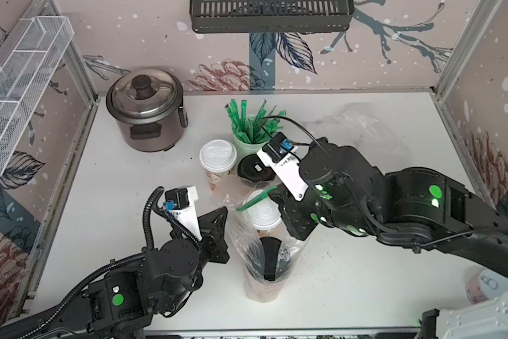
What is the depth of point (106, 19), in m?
1.07
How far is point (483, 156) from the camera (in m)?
1.05
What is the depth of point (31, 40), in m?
0.90
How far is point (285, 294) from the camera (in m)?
0.82
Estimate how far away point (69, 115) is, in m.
1.19
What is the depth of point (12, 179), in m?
0.89
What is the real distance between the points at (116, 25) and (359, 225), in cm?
93.2
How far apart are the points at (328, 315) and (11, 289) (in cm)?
74.3
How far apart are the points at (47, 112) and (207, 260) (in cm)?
70.2
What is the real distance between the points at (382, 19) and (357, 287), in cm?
74.3
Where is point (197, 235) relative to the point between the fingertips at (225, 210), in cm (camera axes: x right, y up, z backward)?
-4.2, -2.2, 8.7
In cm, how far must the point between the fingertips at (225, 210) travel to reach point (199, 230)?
10.7
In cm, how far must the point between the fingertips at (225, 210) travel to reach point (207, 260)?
11.5
